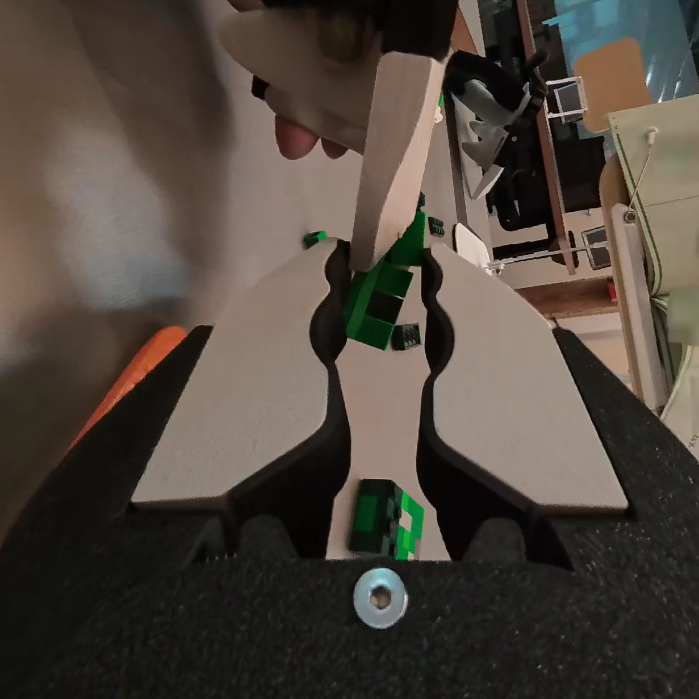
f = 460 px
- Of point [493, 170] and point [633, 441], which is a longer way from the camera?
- Point [493, 170] lies farther out.
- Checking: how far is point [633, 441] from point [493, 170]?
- About 20.9 inches apart.
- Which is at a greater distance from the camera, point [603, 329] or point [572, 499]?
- Point [603, 329], I'd say.
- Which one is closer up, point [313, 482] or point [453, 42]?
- The closer one is point [313, 482].
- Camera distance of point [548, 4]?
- Approximately 149.5 inches.
